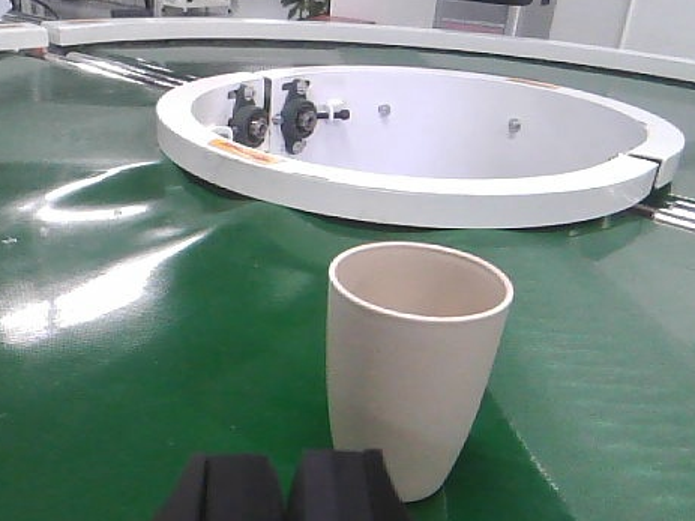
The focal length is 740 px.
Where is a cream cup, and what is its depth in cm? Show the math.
Location: (415, 370)
Edge pixels: (326, 346), (484, 391)
Apparent span = √((484 - 326)² + (391 - 346)²) = 164 px
True span ≈ 6.9 cm
Distance = focal length · true span / apparent span = 740 · 6.9 / 164 = 31.1 cm
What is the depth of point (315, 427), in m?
0.386
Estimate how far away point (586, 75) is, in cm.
146.0
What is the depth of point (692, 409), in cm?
42.0
